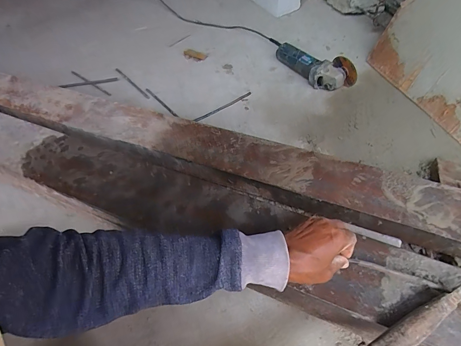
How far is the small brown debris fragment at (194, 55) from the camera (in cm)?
102.4
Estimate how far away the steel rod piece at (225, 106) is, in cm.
85.8
